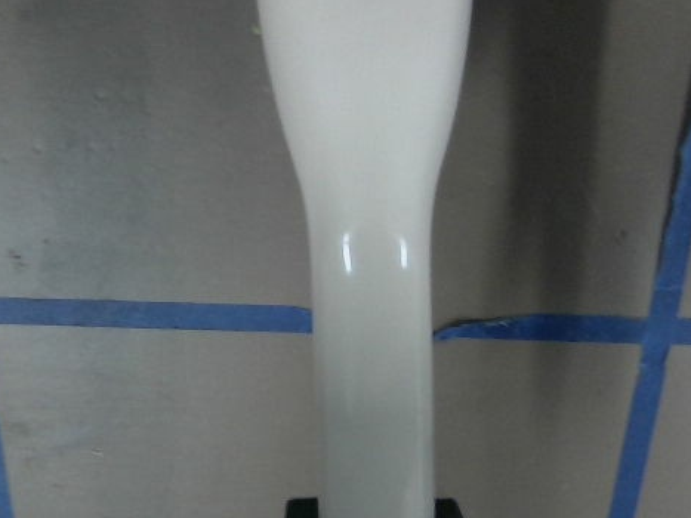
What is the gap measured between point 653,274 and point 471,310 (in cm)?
5.9

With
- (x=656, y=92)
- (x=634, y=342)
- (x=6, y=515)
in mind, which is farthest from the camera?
(x=6, y=515)

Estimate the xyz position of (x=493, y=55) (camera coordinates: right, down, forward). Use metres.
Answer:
(0.043, -0.059, 0.206)

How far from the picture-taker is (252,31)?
0.20 meters

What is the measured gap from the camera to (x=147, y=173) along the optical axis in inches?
8.58

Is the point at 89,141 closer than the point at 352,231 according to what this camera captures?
No

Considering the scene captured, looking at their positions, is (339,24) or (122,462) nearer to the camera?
(339,24)

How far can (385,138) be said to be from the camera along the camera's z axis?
5.35 inches

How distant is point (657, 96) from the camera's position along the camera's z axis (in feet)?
0.69

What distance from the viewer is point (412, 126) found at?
0.14 meters

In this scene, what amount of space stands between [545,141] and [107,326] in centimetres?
15.6

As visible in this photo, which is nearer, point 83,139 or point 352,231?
point 352,231

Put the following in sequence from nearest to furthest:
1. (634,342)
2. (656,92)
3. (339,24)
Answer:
(339,24) → (656,92) → (634,342)

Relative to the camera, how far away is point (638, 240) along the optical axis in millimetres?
224

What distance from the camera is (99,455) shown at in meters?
0.25

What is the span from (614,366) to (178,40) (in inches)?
7.01

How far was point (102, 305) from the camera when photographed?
0.23 meters

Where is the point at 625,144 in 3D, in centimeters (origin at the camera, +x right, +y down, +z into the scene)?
(8.5, -3.5, 21.4)

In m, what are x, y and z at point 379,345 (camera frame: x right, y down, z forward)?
(0.007, 0.017, 0.135)

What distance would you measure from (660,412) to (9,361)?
23.1cm

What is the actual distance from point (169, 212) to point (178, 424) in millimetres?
79

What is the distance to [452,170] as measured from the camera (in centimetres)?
21.8

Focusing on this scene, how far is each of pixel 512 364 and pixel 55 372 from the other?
0.16 m
